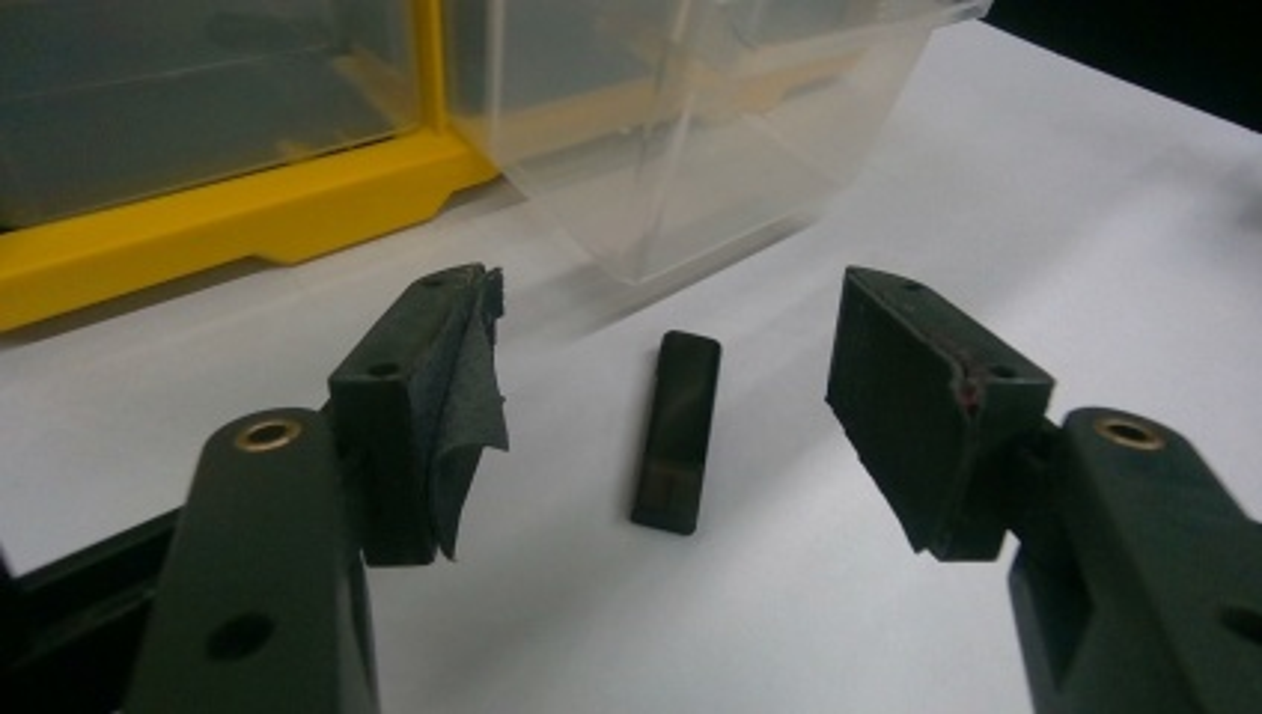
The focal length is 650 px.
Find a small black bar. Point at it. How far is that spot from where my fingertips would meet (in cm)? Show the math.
Where the fingertips would meet: pixel (659, 329), depth ~ 10.8 cm
Small black bar: pixel (680, 432), depth ~ 17.0 cm
Forward = object depth - fingertip depth = 17.0 - 10.8 = 6.2 cm
Right of the fingertips ~ 0.8 cm
Down from the fingertips ~ 2.4 cm
Straight-line distance = sqrt(forward**2 + right**2 + down**2) = sqrt(6.2**2 + 0.8**2 + 2.4**2) = 6.7 cm
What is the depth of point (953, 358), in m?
0.08
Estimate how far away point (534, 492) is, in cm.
16.0
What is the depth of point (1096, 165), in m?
0.34
